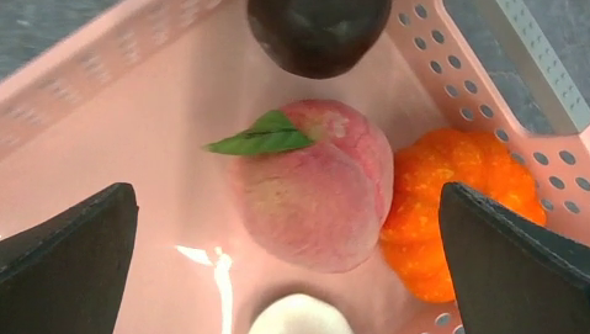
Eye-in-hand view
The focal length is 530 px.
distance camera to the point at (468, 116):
11 in
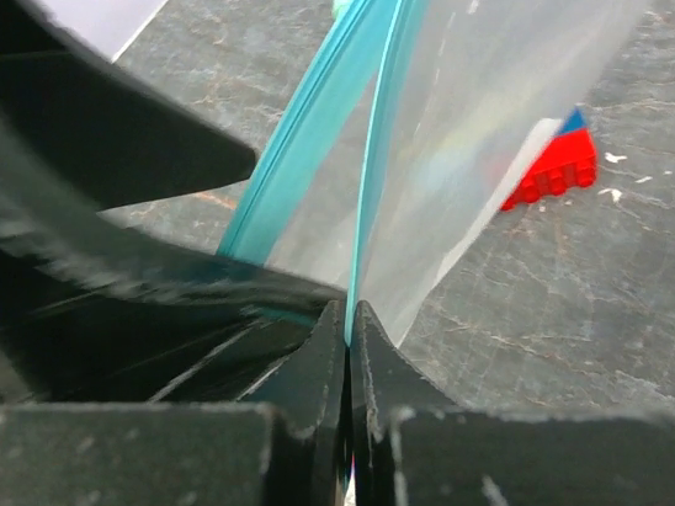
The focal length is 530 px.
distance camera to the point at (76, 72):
6 in
